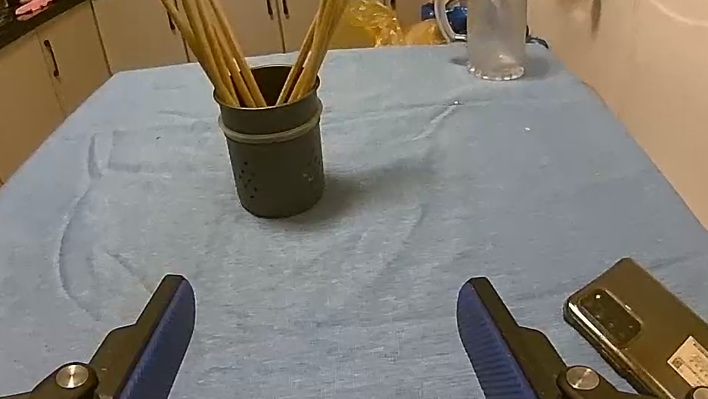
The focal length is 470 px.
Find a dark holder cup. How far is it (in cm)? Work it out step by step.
Position in the image: (277, 161)
Endpoints: (231, 165), (321, 143)
Span in pixels = sqrt((321 - 231)^2 + (165 - 143)^2) = 93 px
Real span: about 7.1 cm
Depth = focal length * real span / span in pixels = 470 * 7.1 / 93 = 35.9 cm
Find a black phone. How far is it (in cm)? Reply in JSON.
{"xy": [667, 353], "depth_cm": 19.9}
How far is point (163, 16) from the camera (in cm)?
156.4
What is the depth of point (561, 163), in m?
0.391
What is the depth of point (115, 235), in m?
0.365
